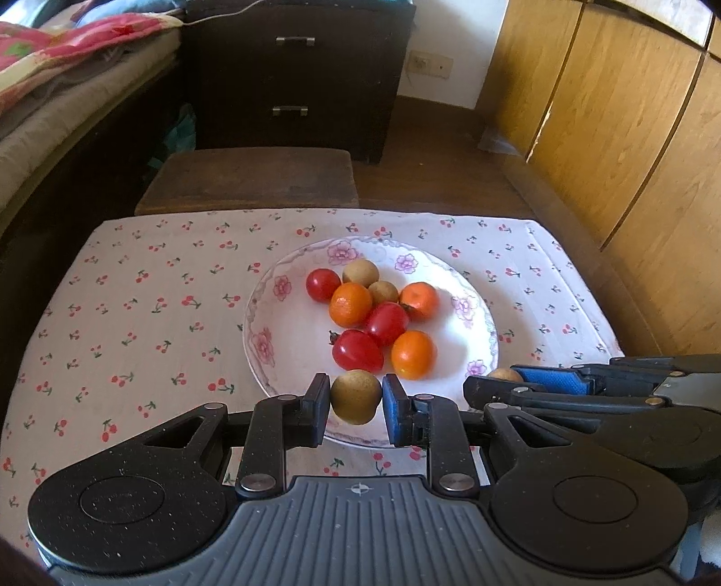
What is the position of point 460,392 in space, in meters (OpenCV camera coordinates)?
(0.072, 0.062, 0.228)

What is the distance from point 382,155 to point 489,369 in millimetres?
865

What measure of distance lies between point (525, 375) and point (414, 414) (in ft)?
0.361

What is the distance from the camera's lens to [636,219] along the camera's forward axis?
552 millimetres

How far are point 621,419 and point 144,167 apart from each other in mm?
733

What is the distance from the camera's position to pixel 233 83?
0.674 meters

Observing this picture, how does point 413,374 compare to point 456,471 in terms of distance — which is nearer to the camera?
point 456,471

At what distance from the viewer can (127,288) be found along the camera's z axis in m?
0.261

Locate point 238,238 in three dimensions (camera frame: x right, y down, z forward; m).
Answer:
(-0.125, -0.068, 0.327)

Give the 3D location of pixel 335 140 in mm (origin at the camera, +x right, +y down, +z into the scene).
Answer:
(-67, -462, 871)

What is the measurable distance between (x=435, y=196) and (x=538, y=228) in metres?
0.535

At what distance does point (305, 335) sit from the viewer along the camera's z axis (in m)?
0.253

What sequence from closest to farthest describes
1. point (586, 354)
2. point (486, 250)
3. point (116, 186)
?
point (586, 354) → point (486, 250) → point (116, 186)

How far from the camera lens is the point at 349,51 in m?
0.663

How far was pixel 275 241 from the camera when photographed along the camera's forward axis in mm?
330

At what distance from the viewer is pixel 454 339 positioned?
0.867 feet

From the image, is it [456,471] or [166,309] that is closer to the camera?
[456,471]

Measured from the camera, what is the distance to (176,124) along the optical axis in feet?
2.086

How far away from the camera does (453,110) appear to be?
46.00 inches

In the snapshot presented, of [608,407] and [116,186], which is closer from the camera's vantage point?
[608,407]

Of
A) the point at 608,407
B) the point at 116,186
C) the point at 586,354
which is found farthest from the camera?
the point at 116,186

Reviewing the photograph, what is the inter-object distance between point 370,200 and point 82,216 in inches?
25.96

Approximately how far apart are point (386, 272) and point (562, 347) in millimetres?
187
